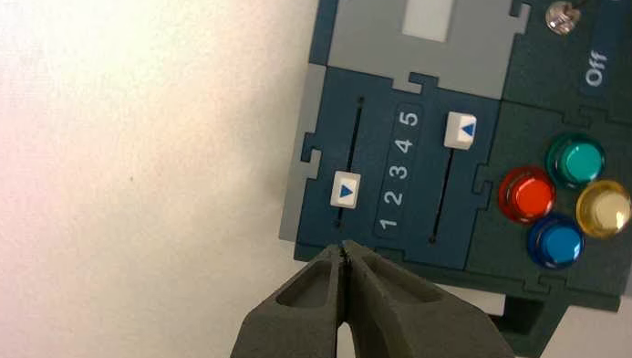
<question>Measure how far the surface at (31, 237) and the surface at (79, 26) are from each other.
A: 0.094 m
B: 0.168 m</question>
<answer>B: 0.168 m</answer>
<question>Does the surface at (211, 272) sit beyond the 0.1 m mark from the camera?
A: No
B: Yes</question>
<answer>B: Yes</answer>
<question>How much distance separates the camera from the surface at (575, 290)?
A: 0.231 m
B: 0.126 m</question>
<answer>A: 0.231 m</answer>
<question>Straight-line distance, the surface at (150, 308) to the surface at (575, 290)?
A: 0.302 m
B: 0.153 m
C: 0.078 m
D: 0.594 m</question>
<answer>A: 0.302 m</answer>
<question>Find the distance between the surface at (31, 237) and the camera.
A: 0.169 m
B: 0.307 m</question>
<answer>B: 0.307 m</answer>
